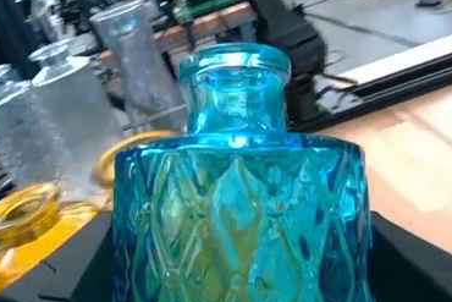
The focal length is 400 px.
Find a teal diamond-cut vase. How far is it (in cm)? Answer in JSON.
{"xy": [238, 263], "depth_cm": 7.5}
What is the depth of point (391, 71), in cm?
73.3
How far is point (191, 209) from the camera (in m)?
0.077
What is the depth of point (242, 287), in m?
0.075
